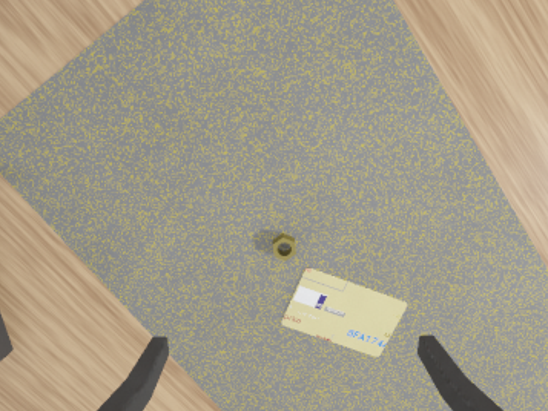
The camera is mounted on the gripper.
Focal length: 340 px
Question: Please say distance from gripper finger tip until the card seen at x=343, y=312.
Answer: My estimate: 14.3 cm.

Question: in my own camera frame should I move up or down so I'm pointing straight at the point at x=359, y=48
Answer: Up in the wrist-cam view.

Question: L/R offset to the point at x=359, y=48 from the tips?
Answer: My estimate is 4.8 cm right.

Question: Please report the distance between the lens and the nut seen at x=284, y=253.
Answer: Close to 24.9 cm.

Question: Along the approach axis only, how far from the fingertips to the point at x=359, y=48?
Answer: It's 11.6 cm.

